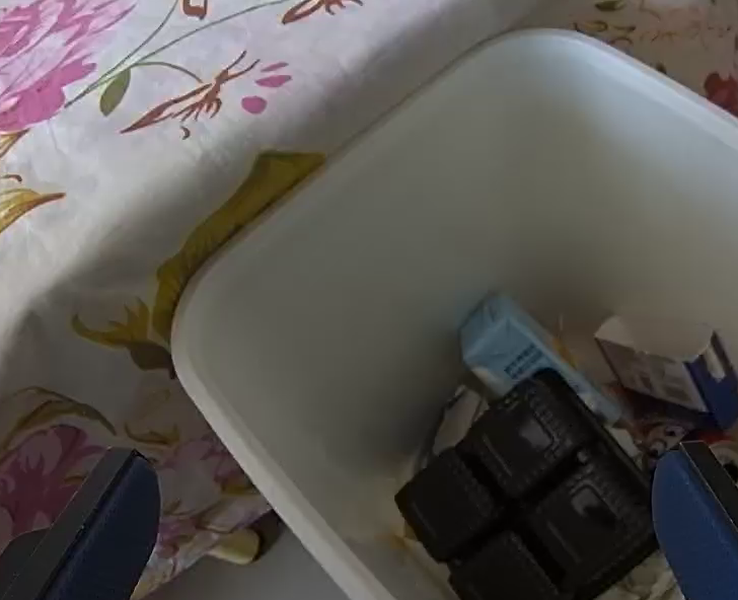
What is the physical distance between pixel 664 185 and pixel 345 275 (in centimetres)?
15.5

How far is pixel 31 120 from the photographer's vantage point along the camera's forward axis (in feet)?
0.98

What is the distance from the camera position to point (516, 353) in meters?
0.41

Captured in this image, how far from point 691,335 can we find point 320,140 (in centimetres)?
23.8

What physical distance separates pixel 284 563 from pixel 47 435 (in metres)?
0.26

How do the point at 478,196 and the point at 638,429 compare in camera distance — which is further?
the point at 638,429

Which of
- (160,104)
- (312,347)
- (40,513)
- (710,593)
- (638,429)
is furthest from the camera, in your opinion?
(638,429)

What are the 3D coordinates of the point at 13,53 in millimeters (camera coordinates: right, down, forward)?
(-181, -121, 338)

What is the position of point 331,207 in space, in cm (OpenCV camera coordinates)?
(-1.5, -3.8, 31.3)

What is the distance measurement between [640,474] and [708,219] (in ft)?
0.42

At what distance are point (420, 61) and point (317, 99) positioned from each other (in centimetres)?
4.9

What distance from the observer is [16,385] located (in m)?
0.26

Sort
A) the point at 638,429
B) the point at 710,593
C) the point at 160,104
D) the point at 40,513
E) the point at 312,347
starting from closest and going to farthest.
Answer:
the point at 710,593
the point at 160,104
the point at 40,513
the point at 312,347
the point at 638,429

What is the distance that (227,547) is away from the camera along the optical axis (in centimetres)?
49.1

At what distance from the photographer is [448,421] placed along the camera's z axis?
0.46m

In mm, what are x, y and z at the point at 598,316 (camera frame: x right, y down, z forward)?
(147, 12, 472)

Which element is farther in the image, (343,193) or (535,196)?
(535,196)

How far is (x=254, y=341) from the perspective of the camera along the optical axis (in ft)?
1.06

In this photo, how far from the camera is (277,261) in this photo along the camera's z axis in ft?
1.02

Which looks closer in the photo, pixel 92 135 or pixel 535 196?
pixel 92 135

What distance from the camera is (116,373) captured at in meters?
0.28

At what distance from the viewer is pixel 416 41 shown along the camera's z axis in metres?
0.27

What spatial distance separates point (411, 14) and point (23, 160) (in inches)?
6.51
